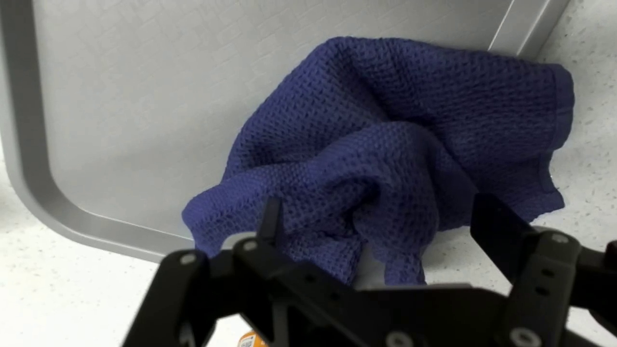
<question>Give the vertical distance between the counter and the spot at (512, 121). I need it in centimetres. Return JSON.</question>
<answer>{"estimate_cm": 3.2}</answer>
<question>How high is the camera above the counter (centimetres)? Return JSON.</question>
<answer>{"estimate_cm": 22.2}</answer>
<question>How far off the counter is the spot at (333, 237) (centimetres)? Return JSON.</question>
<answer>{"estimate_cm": 3.8}</answer>
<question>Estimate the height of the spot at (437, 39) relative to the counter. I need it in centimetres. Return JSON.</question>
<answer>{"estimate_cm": 0.0}</answer>
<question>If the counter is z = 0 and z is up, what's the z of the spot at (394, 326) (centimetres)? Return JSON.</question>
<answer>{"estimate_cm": 17.3}</answer>
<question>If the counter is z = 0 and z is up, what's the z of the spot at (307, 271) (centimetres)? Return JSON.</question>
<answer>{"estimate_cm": 15.3}</answer>
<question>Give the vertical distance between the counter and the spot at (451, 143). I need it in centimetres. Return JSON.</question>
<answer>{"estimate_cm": 2.0}</answer>
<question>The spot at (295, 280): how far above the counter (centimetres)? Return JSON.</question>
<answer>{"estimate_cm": 15.7}</answer>
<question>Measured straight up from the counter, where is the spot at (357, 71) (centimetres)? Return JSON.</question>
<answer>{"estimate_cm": 1.6}</answer>
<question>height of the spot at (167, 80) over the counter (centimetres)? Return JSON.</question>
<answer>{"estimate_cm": 0.0}</answer>
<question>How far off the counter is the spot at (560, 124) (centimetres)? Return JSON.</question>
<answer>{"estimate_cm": 4.0}</answer>
